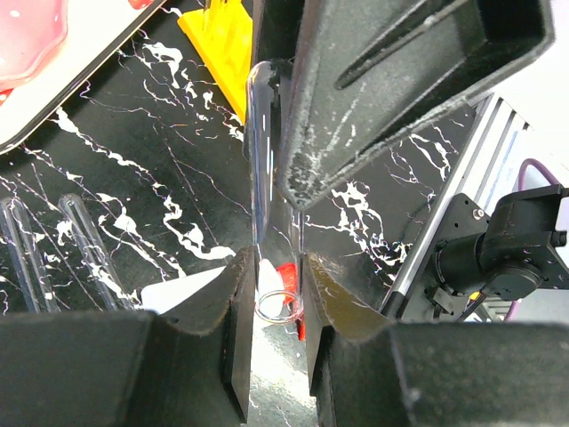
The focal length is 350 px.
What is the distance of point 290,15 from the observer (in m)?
0.116

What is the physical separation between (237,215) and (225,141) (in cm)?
8.1

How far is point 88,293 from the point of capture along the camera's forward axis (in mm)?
284

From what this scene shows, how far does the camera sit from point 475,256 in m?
0.349

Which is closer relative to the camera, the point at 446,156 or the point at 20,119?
the point at 20,119

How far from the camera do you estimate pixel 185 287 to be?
0.878ft

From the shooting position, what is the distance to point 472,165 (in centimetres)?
48.1

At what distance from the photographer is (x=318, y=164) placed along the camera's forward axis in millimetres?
96

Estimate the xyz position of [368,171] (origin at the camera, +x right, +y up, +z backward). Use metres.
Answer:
(0.100, 0.055, -0.418)

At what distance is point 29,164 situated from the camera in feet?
0.966

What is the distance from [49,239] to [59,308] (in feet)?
0.187

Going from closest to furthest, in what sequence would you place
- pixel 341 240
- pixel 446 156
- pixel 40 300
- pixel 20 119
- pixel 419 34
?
1. pixel 419 34
2. pixel 40 300
3. pixel 20 119
4. pixel 341 240
5. pixel 446 156

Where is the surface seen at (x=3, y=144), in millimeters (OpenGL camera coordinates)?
(-228, 58, -277)

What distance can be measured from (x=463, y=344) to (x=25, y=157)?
361 millimetres

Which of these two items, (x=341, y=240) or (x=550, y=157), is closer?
(x=341, y=240)

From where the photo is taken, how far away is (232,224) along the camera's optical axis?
0.342 metres

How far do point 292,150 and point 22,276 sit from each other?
284 millimetres
